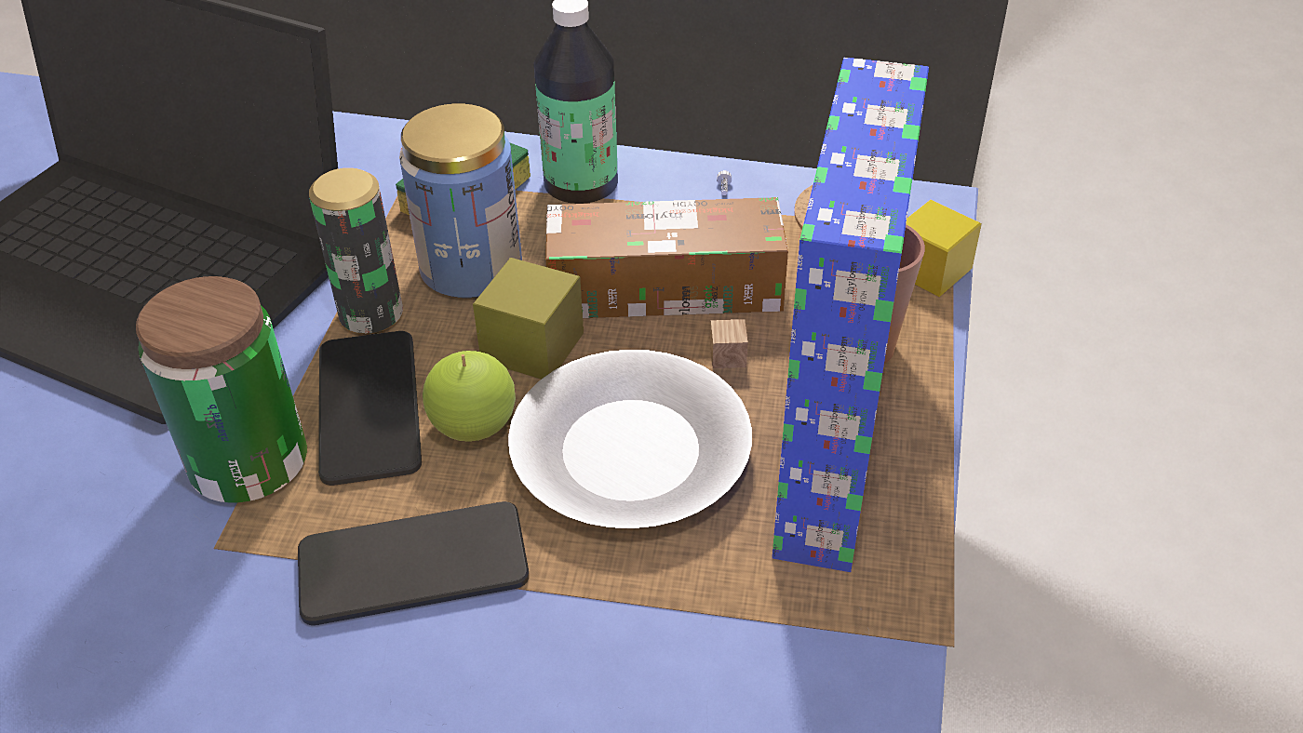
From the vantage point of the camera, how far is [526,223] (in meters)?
1.154

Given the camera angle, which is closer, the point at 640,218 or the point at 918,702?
the point at 918,702

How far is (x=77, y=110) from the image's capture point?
3.827ft

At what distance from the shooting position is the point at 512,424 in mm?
944

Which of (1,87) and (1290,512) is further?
(1290,512)

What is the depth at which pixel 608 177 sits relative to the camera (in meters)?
1.169

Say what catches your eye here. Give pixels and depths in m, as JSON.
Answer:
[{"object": "block", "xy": [944, 246], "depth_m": 1.042}, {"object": "bolt", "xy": [724, 180], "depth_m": 1.182}]

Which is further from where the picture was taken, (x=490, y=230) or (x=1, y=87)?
(x=1, y=87)

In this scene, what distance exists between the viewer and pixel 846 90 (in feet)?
2.591

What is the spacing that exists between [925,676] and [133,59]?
0.825 meters

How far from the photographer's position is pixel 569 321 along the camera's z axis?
1008mm

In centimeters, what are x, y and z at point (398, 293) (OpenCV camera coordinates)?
(-20.7, -6.0, 104.6)

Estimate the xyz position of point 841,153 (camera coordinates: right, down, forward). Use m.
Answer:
(0.111, -0.124, 0.741)

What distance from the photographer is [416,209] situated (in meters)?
1.025

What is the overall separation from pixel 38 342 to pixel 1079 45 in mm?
2433

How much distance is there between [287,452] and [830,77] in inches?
30.78

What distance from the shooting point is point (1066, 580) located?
1.797 metres

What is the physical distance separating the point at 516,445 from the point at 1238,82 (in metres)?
2.353
